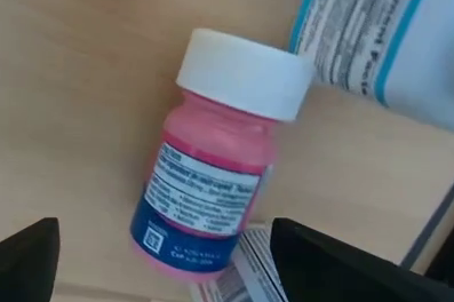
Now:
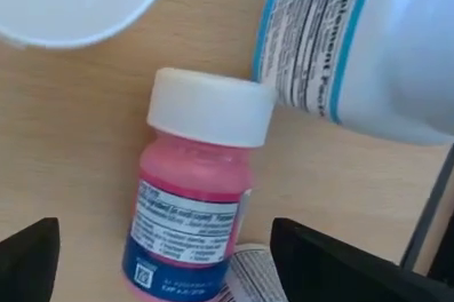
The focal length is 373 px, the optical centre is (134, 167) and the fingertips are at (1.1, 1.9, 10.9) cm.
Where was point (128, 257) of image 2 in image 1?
[139, 220]
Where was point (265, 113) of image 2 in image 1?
[301, 87]
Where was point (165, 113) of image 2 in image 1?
[197, 74]
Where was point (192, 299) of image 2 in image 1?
[200, 268]
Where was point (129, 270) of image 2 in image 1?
[138, 233]
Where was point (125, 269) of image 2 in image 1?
[133, 232]
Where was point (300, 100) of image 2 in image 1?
[341, 76]
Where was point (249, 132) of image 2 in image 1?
[282, 104]
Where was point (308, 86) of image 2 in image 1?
[353, 62]
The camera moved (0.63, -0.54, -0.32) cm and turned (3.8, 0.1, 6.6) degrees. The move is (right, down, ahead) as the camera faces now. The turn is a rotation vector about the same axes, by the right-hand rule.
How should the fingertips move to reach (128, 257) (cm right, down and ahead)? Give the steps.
In image 1: (139, 220)
Lens distortion: small
Without the rotation = (139, 220) rotated by (-3.8, -0.1, -6.6) degrees = (146, 245)
Parallax in x = 146 - 128 = 18 px
Pixels from centre = 146 - 134 = 12 px
Depth = (focal length · move right - pixels from centre · move ahead) / parallax = (373 · 0.63 - 12 · (-0.32)) / 18 = (234.99 - (-3.84)) / 18 = 238.83 / 18 = 13.3 cm
Right of the camera = (x - centre x) · depth / focal length = (128 - 134) · 13.3 / 373 = -0.2 cm
Down from the camera = (y - centre y) · depth / focal length = (257 - 167) · 13.3 / 373 = 3.2 cm
From the fingertips = (right, down, depth) - fingertips = (-0.2, 3.2, 13.3) - (1.1, 1.9, 10.9) = (-1.3, 1.3, 2.4) cm
Between the fingers? no
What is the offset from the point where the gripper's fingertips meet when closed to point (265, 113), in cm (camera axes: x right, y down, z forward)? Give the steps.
In image 1: (301, 87)
Lens distortion: small
Without the rotation = (301, 87) rotated by (-3.8, -0.1, -6.6) degrees = (289, 94)
Parallax in x = 289 - 265 = 24 px
Pixels from centre = 289 - 134 = 155 px
Depth = (focal length · move right - pixels from centre · move ahead) / parallax = (373 · 0.63 - 155 · (-0.32)) / 24 = (234.99 - (-49.6)) / 24 = 284.59 / 24 = 11.9 cm
Right of the camera = (x - centre x) · depth / focal length = (265 - 134) · 11.9 / 373 = 4.2 cm
Down from the camera = (y - centre y) · depth / focal length = (113 - 167) · 11.9 / 373 = -1.7 cm
From the fingertips = (right, down, depth) - fingertips = (4.2, -1.7, 11.9) - (1.1, 1.9, 10.9) = (3.1, -3.6, 1.0) cm
Between the fingers? no
